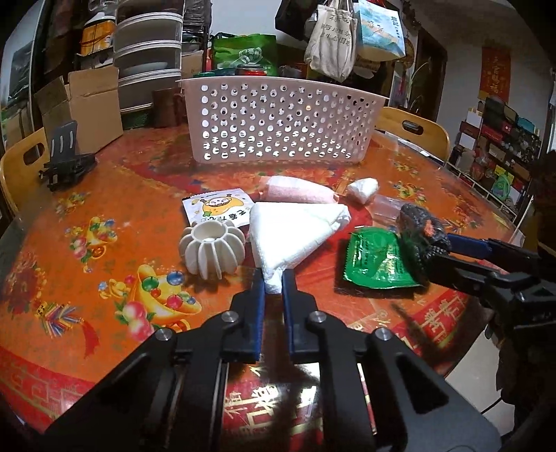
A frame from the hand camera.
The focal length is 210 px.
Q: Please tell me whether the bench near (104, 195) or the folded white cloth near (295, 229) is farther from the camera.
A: The bench
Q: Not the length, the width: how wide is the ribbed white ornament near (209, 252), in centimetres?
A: 4.1cm
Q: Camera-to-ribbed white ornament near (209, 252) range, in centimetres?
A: 11.9cm
